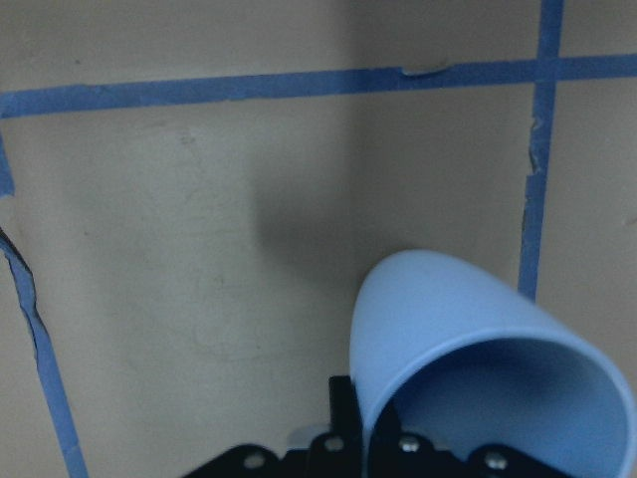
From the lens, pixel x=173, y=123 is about 20 cm away.
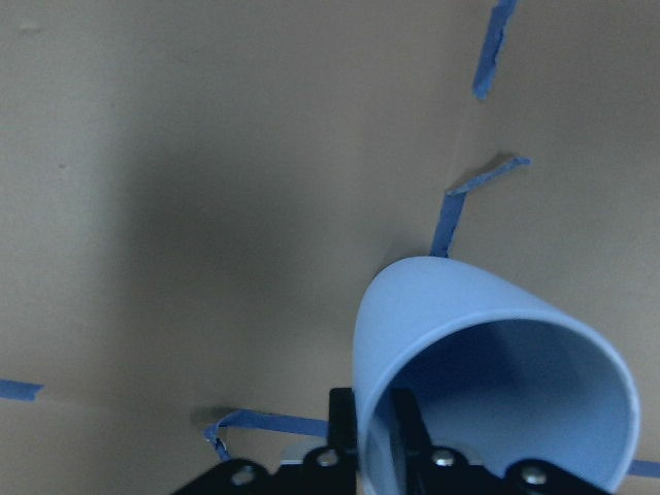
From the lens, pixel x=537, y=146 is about 22 cm away.
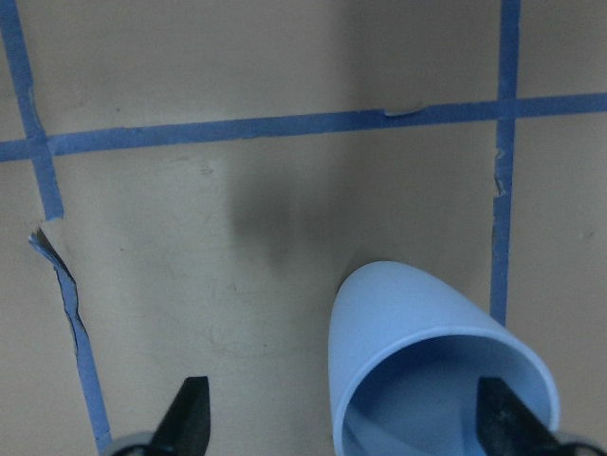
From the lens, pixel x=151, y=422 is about 27 cm away.
